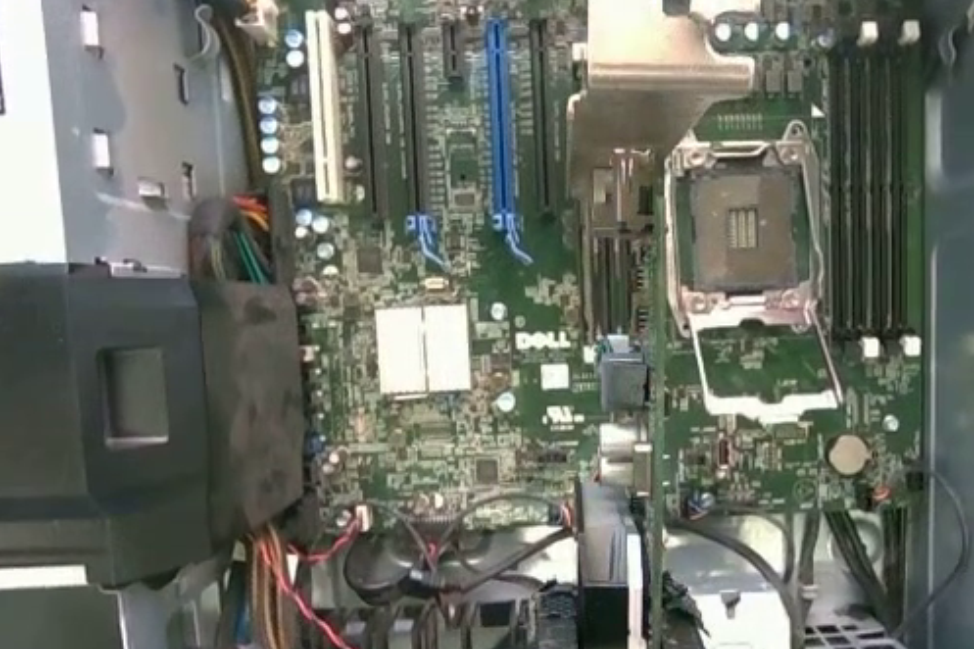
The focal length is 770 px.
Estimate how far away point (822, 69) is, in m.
0.37
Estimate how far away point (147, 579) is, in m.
0.25
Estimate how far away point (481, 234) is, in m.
0.37
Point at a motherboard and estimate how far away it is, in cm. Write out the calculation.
Position in the image: (581, 263)
Opposite edges: (288, 209), (919, 206)
Size in pixels = √((919 − 288)² + (209 − 206)²) = 631 px
Real size ≈ 30.6 cm
Depth = focal length × real size ÷ size in pixels = 770 × 30.6 ÷ 631 = 37.3 cm
